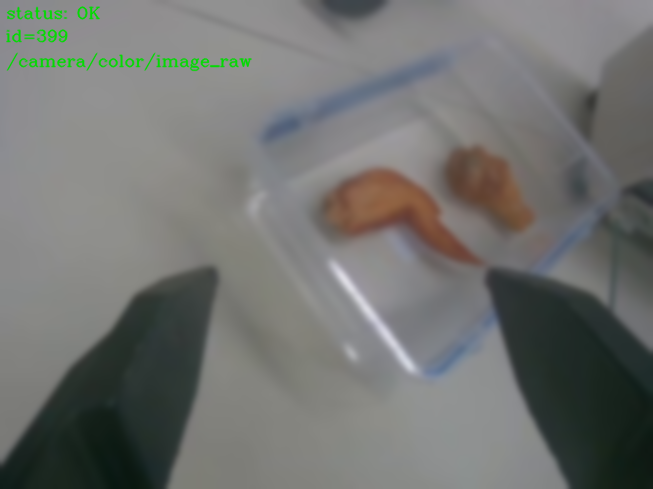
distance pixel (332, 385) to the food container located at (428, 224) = 106 millimetres.
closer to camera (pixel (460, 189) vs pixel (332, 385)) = Pixel (332, 385).
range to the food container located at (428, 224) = 233 millimetres.
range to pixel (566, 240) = 253 millimetres.
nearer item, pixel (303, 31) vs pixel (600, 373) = Pixel (600, 373).
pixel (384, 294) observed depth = 217 millimetres.
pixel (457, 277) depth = 237 millimetres.
